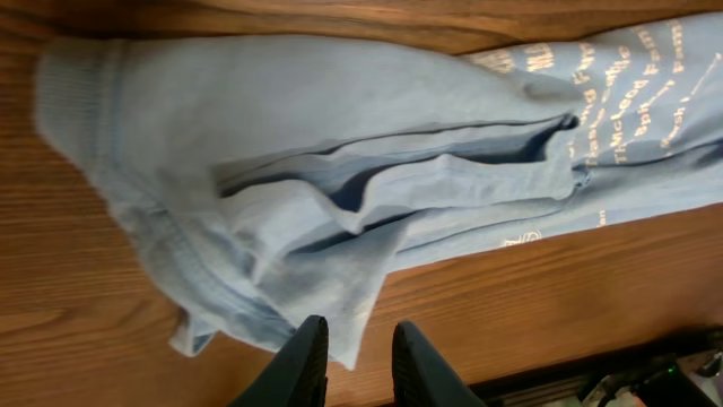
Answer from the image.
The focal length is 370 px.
Input: Estimate how much forward motion is left before the fingertips come level with the grey cloth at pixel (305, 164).
Output: Approx. 9.0 cm.
Input: How far laterally do the gripper fingers have to travel to be aligned with the grey cloth?
Output: Left 2.6 cm.
Input: Determine the vertical component, in the gripper camera image, of the grey cloth's offset from the gripper's pointing line.
Output: Up 1.4 cm.
